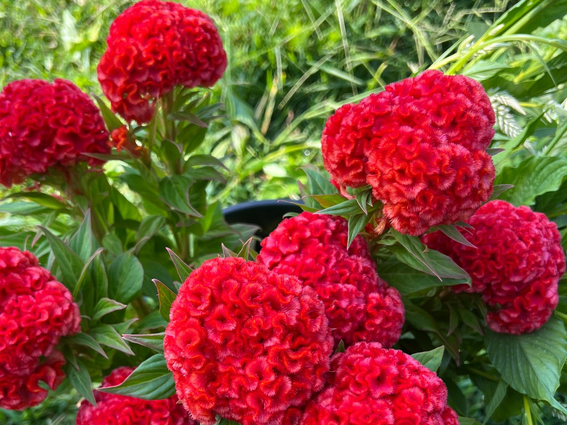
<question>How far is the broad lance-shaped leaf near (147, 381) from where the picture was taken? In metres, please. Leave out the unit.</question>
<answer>0.359</answer>
